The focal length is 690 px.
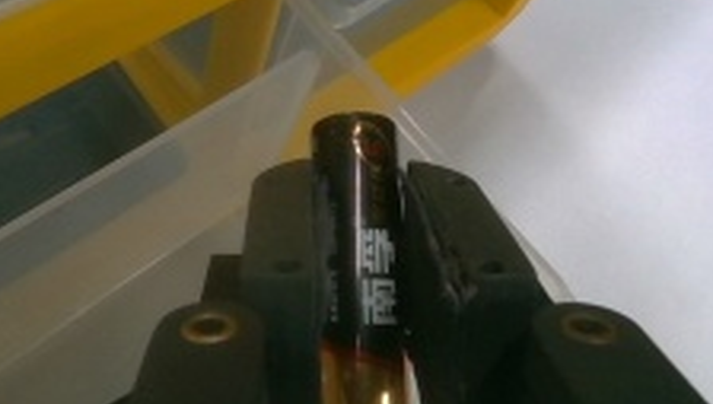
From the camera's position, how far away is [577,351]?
70 millimetres

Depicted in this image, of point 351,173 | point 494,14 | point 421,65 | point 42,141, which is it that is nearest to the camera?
point 351,173

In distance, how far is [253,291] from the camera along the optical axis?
0.075 metres

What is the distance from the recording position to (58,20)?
99 millimetres

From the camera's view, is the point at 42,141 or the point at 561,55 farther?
the point at 561,55

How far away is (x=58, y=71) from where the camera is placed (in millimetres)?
103

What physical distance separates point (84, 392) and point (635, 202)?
0.207m

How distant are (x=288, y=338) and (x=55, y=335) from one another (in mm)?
135

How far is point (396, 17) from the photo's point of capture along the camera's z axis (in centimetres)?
22.3

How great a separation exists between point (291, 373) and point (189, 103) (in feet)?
0.441

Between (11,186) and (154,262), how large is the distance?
4.7cm

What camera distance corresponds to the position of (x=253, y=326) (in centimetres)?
7.0

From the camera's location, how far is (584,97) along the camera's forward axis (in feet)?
0.944

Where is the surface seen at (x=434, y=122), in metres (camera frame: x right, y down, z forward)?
(0.028, -0.030, 0.260)

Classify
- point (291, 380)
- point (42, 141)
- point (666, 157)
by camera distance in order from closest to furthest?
point (291, 380)
point (42, 141)
point (666, 157)

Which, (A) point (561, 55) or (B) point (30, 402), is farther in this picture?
(A) point (561, 55)

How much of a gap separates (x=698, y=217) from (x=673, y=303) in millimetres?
41

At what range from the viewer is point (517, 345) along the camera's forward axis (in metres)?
0.077

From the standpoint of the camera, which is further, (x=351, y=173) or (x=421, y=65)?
(x=421, y=65)

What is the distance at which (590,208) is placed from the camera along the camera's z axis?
0.265 m

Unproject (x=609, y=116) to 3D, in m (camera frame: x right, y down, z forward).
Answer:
(0.101, -0.035, 0.288)

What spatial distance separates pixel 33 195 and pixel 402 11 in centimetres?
12.7

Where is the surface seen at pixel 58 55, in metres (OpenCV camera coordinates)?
(-0.046, -0.022, 0.101)
